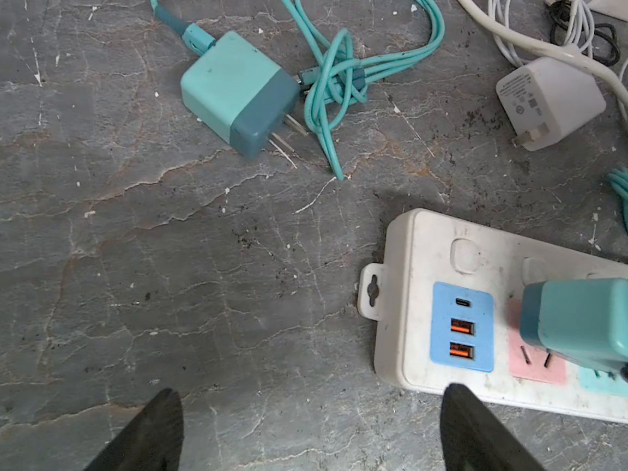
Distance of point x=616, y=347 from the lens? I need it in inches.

5.1 inches.

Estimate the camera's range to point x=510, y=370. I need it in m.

0.177 metres.

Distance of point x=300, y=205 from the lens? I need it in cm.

19.7 centimetres.

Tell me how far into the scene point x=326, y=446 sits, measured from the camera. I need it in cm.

17.9 centimetres.

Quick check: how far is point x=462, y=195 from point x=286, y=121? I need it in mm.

116 millimetres.

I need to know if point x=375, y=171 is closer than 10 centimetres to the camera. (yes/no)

No.

